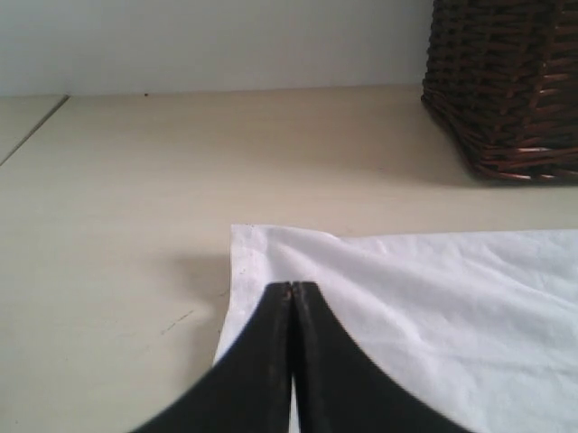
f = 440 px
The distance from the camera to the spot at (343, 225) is 40.0 cm.
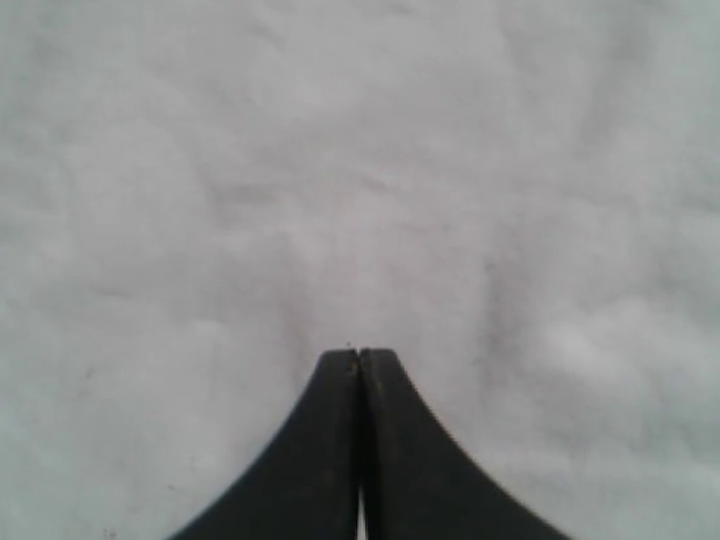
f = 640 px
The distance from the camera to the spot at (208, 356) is 13.5 cm.
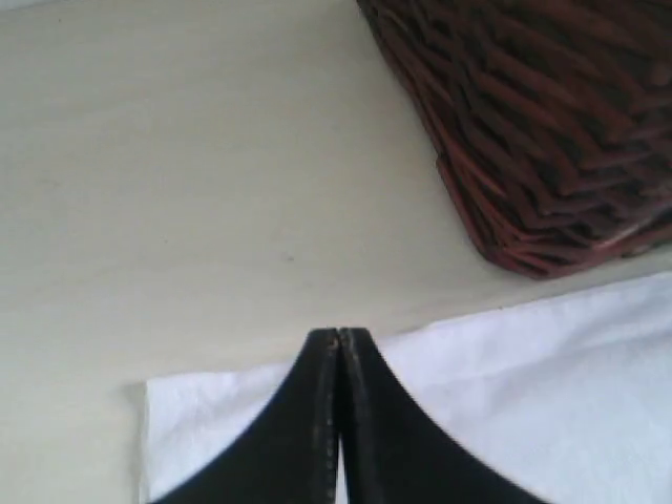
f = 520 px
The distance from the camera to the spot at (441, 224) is 25.9 cm.
